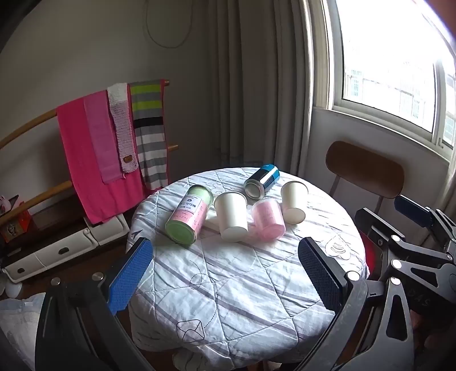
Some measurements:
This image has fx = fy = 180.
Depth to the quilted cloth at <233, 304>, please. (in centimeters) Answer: Roughly 22.3 centimeters.
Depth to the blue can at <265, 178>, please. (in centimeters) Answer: Roughly 45.3 centimeters.
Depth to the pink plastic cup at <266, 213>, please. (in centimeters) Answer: Roughly 32.8 centimeters.
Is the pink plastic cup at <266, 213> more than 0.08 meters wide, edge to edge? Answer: No.
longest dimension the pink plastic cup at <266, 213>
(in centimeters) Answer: Roughly 8.4 centimeters.
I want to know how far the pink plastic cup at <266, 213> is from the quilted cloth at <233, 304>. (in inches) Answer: Roughly 7.0 inches.
